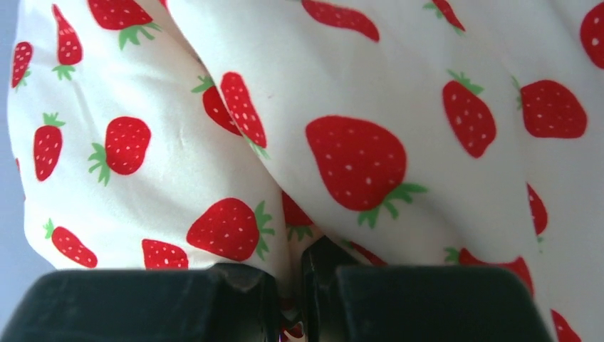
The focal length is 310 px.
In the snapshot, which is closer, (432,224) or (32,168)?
(432,224)

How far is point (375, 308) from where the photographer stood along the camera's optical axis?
3.2 cm

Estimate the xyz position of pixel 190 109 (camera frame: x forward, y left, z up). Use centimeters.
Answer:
(9.1, 3.2, 1.9)

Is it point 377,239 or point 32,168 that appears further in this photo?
point 32,168

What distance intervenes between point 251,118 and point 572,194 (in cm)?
12.4

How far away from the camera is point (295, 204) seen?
3.64 inches

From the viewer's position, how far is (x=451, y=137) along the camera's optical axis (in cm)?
9.0

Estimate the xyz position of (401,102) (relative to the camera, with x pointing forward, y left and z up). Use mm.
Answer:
(87, -29, 20)

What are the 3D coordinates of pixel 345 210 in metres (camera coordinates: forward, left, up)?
(0.085, -0.013, -0.010)

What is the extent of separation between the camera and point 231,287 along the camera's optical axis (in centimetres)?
4.3

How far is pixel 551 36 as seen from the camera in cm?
11.6

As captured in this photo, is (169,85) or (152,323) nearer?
(152,323)

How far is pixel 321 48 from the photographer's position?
0.276 ft

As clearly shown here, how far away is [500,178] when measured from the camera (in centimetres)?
9.6

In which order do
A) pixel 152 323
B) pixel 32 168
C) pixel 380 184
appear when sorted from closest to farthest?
pixel 152 323 → pixel 380 184 → pixel 32 168

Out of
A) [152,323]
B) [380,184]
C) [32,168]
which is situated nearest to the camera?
[152,323]

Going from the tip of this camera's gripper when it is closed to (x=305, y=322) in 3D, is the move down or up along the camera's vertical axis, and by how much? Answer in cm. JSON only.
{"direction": "down", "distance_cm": 2.5}

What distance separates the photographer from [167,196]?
0.089 metres

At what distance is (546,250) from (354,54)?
106 mm

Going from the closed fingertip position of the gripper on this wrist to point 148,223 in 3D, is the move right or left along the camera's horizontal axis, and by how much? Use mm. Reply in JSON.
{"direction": "left", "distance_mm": 41}

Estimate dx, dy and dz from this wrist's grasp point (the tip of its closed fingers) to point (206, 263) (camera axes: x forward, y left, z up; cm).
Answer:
(-6.2, 2.3, -0.7)

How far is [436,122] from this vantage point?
0.090 meters

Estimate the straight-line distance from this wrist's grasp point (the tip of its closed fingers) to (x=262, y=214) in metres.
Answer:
0.065

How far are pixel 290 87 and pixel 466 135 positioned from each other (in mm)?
55

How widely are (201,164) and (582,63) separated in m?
0.143

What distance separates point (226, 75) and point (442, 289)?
0.075m

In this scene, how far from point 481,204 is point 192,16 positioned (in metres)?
0.100
